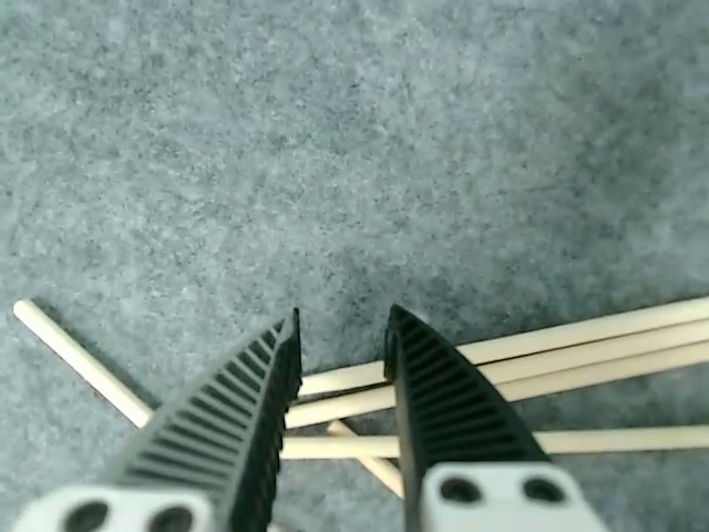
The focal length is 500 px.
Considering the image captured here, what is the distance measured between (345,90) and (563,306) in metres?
0.088

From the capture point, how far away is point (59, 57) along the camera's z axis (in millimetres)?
149

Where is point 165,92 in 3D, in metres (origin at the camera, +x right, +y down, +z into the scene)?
(-0.055, -0.051, 0.148)

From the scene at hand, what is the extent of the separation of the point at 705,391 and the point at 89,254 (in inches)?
7.20

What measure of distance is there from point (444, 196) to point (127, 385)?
11.0cm

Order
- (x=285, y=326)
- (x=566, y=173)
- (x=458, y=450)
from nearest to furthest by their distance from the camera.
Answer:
(x=458, y=450) < (x=285, y=326) < (x=566, y=173)

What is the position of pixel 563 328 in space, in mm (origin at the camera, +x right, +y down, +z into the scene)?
(58, 17, 139)

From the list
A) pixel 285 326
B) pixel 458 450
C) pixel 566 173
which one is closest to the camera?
pixel 458 450

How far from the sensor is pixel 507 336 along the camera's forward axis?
14.3cm

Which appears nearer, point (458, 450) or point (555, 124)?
point (458, 450)

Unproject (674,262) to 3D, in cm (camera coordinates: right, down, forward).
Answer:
(9.0, -0.2, 14.0)

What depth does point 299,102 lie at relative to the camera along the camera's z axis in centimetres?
14.5

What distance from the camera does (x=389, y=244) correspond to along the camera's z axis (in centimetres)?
14.5

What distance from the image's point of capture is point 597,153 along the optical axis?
0.460ft

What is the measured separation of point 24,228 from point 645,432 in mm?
190

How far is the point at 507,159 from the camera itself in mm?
142

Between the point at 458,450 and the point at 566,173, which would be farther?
the point at 566,173

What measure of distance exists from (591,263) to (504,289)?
2.5 cm

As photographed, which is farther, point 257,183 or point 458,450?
point 257,183

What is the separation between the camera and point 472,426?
3.52 inches

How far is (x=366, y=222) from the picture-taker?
5.72 inches

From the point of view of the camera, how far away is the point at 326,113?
14.5 cm

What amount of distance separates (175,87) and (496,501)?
136 mm
